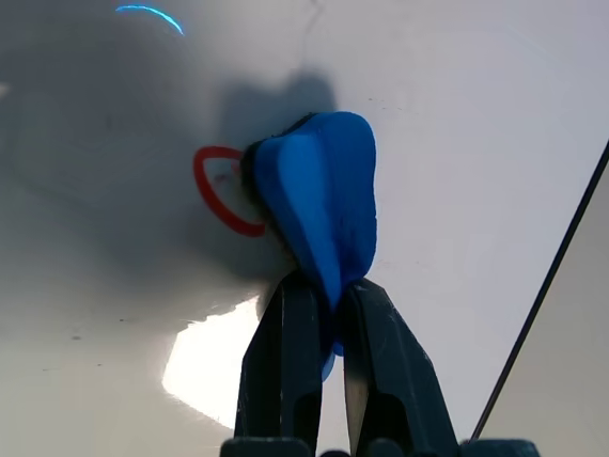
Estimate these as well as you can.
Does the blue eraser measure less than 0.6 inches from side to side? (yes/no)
No.
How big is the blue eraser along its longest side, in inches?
1.7 inches.
